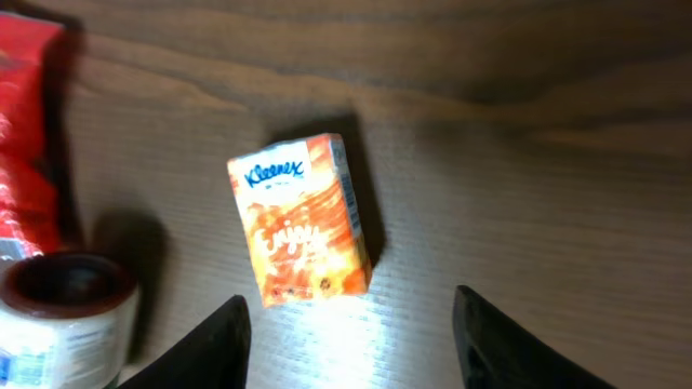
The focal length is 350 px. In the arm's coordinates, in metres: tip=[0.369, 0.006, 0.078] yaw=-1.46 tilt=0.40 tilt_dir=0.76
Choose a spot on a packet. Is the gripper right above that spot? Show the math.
Packet: at (289, 178)
Going straight down, the gripper lands at: (386, 243)
Error right in the image ≈ -0.041 m
Error up in the image ≈ 0.034 m
Image right, in the arm's axes = (cos(yaw), sin(yaw)) = (cos(-1.46), sin(-1.46)) = (0.111, -0.994)
Image up, in the arm's axes = (-sin(yaw), cos(yaw)) = (0.994, 0.111)
Move = error right * image right + error up * image up = -0.041 * (0.111, -0.994) + 0.034 * (0.994, 0.111) = (0.029, 0.045) m
New position = tip + move = (0.369, 0.006) + (0.029, 0.045) = (0.398, 0.051) m
Length of the move = sqrt(0.029^2 + 0.045^2) = 0.054 m
Lined up (within 0.02 m)? 0.054 >= 0.02, so no
